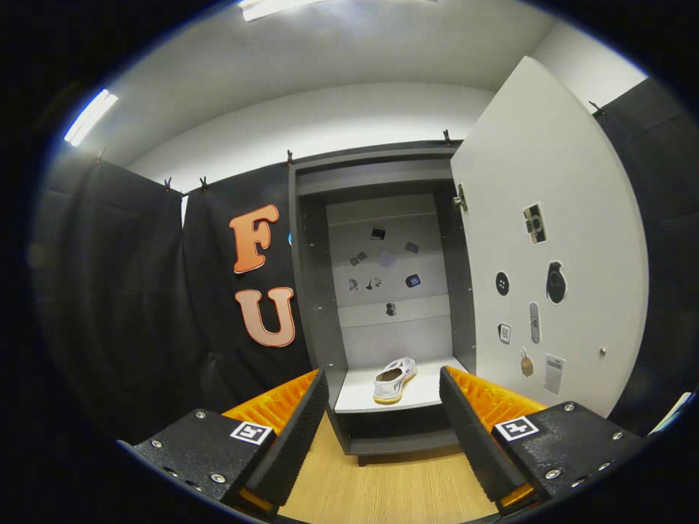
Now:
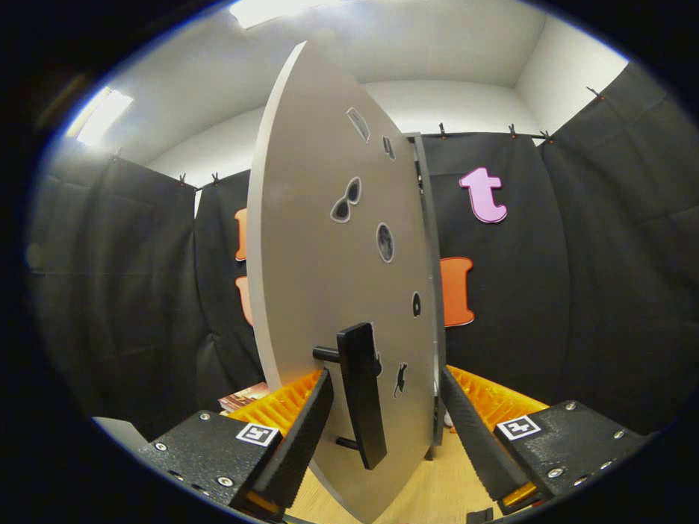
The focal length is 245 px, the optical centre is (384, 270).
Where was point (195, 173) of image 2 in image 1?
[180, 177]
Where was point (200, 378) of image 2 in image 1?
[207, 400]
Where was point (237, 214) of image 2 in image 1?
[233, 222]
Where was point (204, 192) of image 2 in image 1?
[191, 198]
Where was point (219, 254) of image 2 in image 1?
[212, 266]
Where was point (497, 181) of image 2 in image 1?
hidden
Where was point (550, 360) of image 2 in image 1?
hidden
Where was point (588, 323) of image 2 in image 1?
hidden
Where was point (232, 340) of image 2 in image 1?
[235, 356]
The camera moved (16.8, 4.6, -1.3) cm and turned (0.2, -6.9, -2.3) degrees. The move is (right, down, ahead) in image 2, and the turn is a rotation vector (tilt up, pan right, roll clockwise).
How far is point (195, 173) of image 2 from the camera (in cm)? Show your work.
Same point in image 1: (180, 177)
Lens distortion: too large to triangulate
Depth ≈ 120.3 cm
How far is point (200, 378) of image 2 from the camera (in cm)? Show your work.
Same point in image 1: (207, 400)
Lens distortion: too large to triangulate
Depth ≈ 84.4 cm
